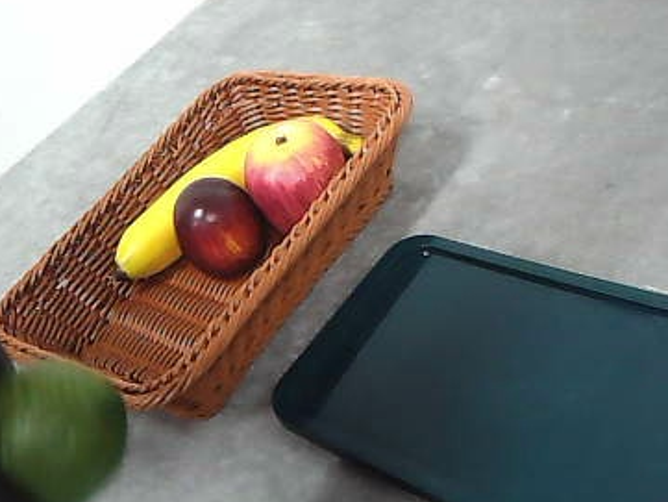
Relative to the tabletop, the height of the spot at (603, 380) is 0.0 in.
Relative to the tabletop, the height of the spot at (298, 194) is 2.3 in.
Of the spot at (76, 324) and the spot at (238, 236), the spot at (76, 324) is lower.
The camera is 14.3 in above the tabletop.
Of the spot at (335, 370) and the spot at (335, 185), the spot at (335, 370) is lower.
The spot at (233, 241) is 1.9 in above the tabletop.
